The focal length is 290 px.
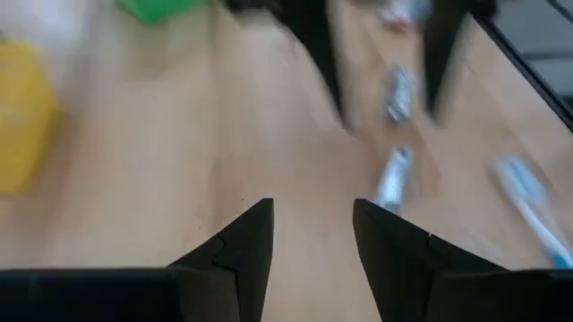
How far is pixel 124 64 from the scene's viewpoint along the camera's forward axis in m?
0.292

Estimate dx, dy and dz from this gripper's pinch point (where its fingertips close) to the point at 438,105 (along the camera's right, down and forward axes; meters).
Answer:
(0.078, -0.053, 0.060)

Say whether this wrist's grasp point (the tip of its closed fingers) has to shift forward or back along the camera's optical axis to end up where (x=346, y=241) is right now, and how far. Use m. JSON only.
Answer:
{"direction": "forward", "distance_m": 0.096}

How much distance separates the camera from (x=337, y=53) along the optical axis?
6.33 inches

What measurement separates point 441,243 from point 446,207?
17.8cm

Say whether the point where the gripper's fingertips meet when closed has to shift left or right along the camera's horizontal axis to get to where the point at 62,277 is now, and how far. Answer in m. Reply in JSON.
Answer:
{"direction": "left", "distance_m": 0.038}

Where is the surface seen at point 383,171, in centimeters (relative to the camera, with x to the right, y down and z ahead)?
(7.8, 0.6, 23.9)

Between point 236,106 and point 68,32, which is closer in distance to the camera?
point 236,106

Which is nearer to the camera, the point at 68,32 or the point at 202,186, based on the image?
the point at 202,186

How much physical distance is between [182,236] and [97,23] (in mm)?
283

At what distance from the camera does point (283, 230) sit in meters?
0.208

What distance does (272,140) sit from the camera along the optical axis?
0.819 ft

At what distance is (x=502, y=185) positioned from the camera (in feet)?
0.779

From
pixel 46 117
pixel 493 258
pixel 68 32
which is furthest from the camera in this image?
pixel 68 32

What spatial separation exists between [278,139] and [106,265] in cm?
15.5

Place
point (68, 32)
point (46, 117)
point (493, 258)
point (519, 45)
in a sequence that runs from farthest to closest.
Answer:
point (519, 45)
point (68, 32)
point (46, 117)
point (493, 258)

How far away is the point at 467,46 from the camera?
13.34 inches

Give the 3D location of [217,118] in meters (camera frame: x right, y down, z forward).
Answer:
(-0.064, -0.041, 0.260)

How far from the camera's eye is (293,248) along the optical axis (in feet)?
0.661

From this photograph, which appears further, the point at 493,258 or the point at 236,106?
the point at 236,106

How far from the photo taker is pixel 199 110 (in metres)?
0.264

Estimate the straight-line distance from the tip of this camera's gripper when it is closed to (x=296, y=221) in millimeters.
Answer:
105

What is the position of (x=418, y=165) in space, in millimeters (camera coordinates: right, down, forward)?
(109, 2, 243)

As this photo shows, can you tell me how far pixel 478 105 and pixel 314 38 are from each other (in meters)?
0.217

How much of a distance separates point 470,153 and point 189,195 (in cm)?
24.0

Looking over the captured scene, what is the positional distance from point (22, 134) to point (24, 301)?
0.804ft

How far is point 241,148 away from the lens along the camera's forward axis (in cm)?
24.4
